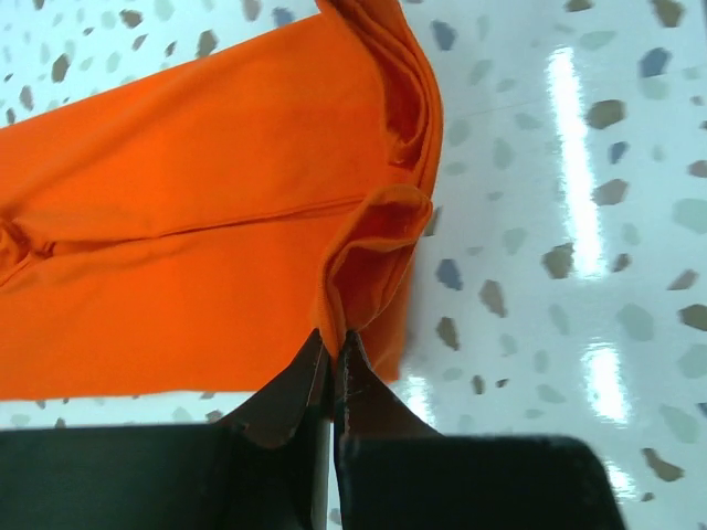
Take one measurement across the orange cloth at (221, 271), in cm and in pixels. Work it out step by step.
True span: about 21.3 cm
Opposite edges: (212, 56), (226, 390)
Apparent span = sqrt((226 - 212)^2 + (390 - 56)^2) = 334 px
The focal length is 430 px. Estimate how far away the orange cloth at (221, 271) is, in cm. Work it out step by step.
Distance = focal length * true span / apparent span = 430 * 21.3 / 334 = 27.4 cm
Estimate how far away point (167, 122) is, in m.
0.28
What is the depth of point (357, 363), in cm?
10.9
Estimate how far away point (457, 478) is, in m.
0.03
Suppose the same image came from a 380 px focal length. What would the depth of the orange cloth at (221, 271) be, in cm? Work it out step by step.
Distance = focal length * true span / apparent span = 380 * 21.3 / 334 = 24.2 cm
